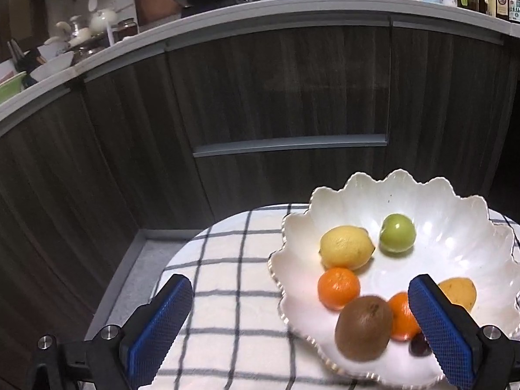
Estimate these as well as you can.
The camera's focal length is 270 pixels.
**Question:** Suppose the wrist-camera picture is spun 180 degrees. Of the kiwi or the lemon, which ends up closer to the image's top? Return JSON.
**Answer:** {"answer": "the kiwi"}

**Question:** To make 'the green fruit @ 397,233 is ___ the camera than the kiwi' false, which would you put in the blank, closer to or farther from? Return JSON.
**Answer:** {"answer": "closer to"}

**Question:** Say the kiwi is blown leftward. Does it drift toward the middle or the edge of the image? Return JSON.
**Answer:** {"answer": "the middle"}

